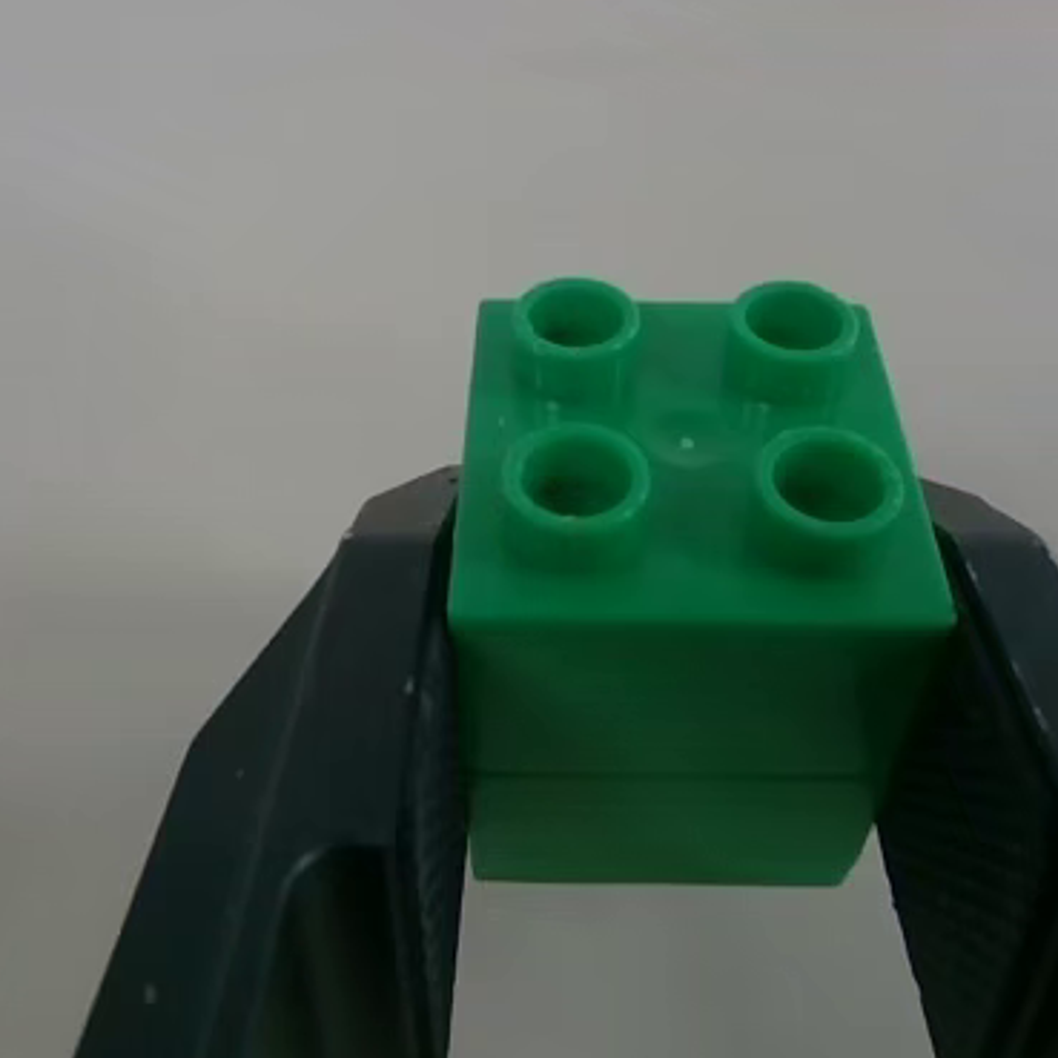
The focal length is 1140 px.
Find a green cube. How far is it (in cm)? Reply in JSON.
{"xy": [692, 574], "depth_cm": 7.2}
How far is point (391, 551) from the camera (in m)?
0.074
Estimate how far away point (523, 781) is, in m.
0.081
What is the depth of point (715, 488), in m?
0.077
